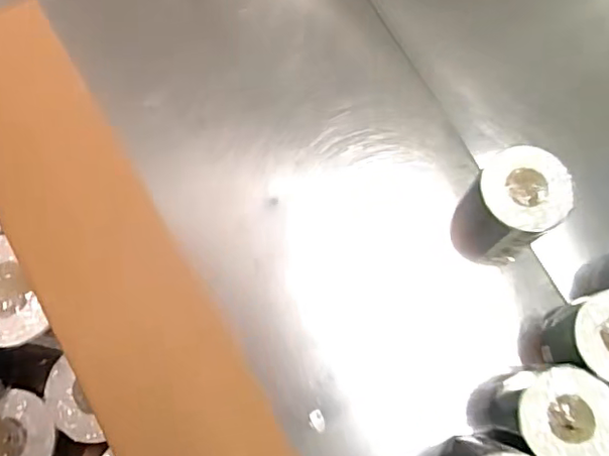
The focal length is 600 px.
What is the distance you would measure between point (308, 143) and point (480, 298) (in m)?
0.291

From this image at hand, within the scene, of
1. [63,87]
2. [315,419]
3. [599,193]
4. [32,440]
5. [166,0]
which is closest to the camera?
[63,87]

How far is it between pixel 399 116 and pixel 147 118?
1.086 feet

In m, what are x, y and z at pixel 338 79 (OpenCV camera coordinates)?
(0.044, -0.193, 0.772)

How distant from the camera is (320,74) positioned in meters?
0.780

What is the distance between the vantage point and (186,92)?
0.797 m

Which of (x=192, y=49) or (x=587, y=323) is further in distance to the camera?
(x=192, y=49)

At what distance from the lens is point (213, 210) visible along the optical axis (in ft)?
2.440

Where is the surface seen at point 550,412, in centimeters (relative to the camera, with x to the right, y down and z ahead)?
(22.9, 17.2, 55.7)

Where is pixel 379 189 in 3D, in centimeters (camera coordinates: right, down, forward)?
(9.2, -4.8, 73.2)

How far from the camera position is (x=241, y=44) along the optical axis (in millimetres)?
806

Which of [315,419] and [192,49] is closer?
[315,419]

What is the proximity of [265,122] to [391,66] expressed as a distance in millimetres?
179

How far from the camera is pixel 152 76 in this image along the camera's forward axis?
0.809 meters

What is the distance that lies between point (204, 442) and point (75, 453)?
37.4 centimetres

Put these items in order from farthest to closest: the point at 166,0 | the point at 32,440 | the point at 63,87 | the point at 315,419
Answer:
the point at 166,0
the point at 315,419
the point at 32,440
the point at 63,87

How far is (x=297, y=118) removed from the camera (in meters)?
0.759

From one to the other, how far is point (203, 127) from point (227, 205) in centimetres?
11.4

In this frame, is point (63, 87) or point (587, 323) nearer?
point (63, 87)

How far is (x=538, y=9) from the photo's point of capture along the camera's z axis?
31.89 inches

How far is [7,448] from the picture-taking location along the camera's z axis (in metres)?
0.558

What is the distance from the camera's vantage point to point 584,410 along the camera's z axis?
1.814 feet

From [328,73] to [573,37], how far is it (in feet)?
1.065
